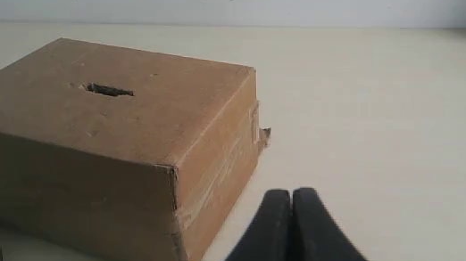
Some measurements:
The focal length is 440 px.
Input: Which side of the fingers is the box at pixel column 117, row 161 on, and how far over? A rough figure will do.
Output: Left: 100 mm
Input: Compute the distance along the gripper's forward axis from the finger tips to the box at pixel column 117, row 161. A rough figure will do.
Output: Approximately 135 mm
